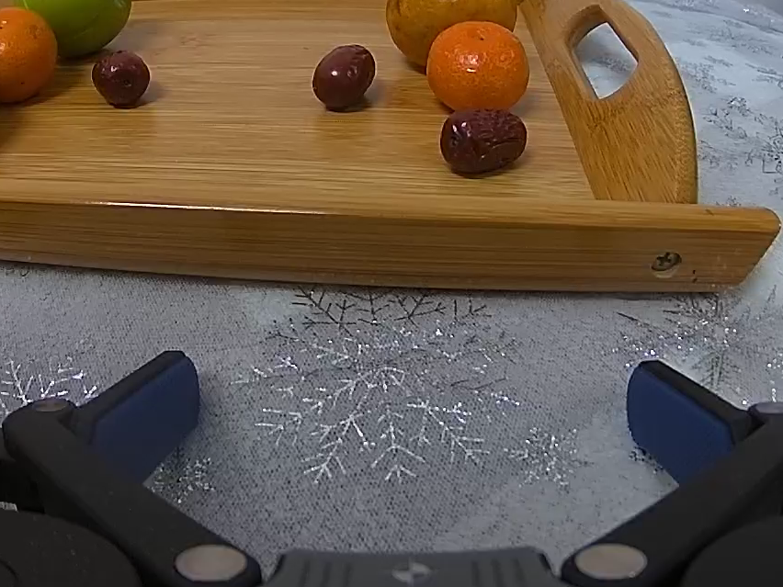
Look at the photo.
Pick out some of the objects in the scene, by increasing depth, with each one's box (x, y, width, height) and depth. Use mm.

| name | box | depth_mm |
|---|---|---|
| dark purple fruit | [439, 109, 88, 66] | 206 |
| orange fruit | [426, 21, 103, 89] | 233 |
| dark purple fruit | [92, 51, 58, 56] | 241 |
| dark purple fruit | [312, 44, 64, 67] | 242 |

